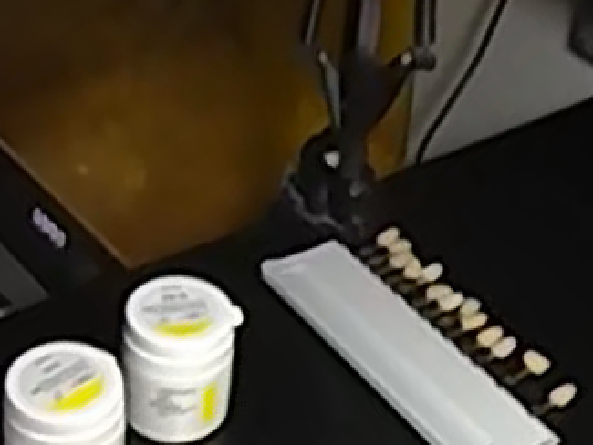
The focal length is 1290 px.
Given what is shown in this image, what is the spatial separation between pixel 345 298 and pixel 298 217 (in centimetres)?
6.9

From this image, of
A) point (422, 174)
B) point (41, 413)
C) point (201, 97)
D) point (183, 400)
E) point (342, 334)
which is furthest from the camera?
point (201, 97)

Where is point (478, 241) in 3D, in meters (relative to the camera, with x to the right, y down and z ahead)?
(0.090, 0.010, 0.646)

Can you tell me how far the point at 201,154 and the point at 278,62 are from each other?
0.075m

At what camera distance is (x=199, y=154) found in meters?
0.823

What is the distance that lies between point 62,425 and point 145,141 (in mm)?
404

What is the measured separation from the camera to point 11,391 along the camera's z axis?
0.462 metres

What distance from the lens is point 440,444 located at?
52.8 cm

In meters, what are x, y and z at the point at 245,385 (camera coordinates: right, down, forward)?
(-0.021, 0.069, 0.542)

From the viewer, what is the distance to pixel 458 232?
0.651m

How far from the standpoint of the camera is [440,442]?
528 mm

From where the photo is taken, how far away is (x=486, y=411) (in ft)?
1.798

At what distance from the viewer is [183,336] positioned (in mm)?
500

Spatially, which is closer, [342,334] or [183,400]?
[183,400]

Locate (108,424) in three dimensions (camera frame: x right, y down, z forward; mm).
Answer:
(-68, 73, 465)

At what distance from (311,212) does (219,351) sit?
0.166 metres

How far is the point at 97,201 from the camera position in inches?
32.78

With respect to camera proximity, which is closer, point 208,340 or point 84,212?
point 208,340

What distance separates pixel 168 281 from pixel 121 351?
37 mm

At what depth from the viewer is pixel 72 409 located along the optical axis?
45.8cm

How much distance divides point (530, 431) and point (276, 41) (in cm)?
35.3

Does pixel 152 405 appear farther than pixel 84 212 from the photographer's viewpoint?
No

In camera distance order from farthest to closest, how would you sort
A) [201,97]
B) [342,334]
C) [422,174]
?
[201,97], [422,174], [342,334]
